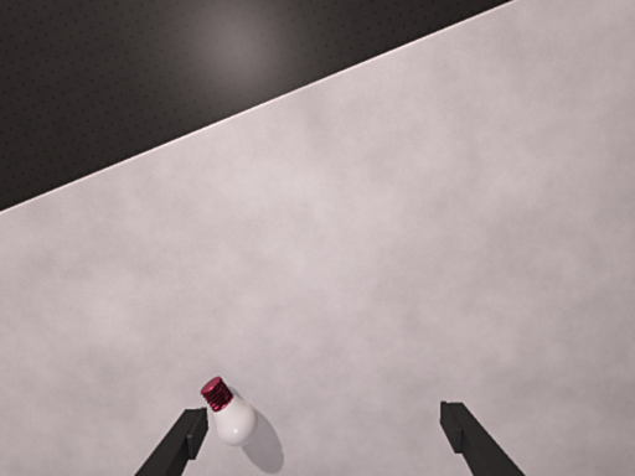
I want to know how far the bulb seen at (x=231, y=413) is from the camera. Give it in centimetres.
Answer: Close to 23.5 centimetres.
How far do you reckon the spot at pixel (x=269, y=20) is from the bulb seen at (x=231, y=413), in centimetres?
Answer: Approximately 94.8 centimetres.
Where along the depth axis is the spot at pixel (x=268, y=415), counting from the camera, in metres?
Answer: 0.261 metres, roughly.
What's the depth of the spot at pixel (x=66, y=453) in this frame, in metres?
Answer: 0.266 metres, roughly.
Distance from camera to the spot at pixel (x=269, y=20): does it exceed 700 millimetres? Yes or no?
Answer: Yes
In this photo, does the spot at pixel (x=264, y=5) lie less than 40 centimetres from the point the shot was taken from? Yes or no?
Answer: No
